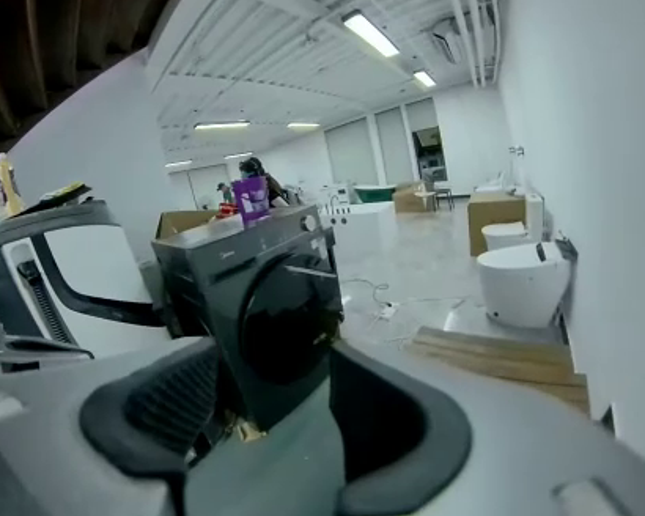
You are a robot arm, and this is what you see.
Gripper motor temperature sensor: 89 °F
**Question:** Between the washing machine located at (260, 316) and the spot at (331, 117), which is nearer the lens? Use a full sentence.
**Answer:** Of the spot at (331, 117) and the washing machine located at (260, 316), the camera is closer to the washing machine located at (260, 316).

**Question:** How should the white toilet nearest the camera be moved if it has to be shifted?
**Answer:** Lift it with two people and support it from the base, taking care not to knock or chip it.

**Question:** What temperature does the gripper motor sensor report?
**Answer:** 89 °F

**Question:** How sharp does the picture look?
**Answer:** Somewhat soft and blurry

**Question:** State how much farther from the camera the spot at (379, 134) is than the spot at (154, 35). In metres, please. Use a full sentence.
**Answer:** Relative to the spot at (154, 35), the spot at (379, 134) is further back by 4.08 m.

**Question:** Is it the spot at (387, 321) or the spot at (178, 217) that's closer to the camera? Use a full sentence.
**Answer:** Out of the spot at (387, 321) and the spot at (178, 217), closest to the camera is the spot at (178, 217).

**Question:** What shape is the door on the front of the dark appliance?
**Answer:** The door is round.

